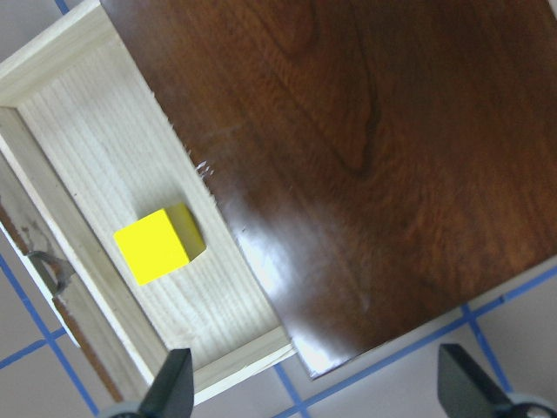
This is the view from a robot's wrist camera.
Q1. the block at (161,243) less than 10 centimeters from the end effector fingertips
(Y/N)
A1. N

